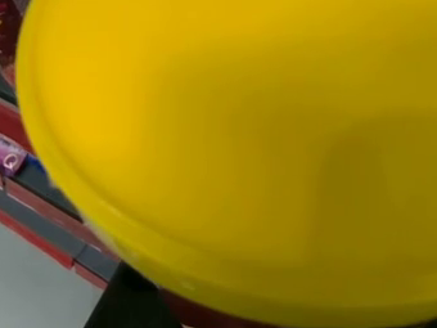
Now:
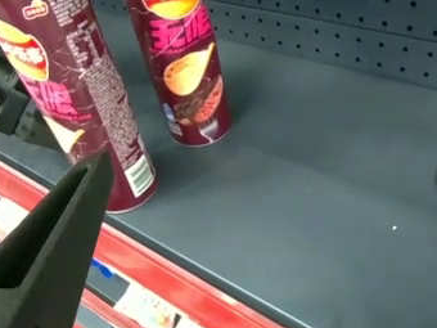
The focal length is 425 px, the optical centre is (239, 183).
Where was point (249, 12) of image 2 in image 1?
out of view
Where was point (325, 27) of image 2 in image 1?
out of view
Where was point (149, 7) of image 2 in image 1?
out of view
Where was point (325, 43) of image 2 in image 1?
out of view
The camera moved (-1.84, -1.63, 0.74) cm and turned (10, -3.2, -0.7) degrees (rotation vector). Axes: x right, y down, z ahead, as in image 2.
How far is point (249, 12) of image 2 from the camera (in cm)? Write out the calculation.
Same point in image 1: out of view, so can't triangulate
Estimated depth ≈ 50.0 cm
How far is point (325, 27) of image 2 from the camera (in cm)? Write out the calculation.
Same point in image 1: out of view, so can't triangulate
Estimated depth ≈ 45.3 cm
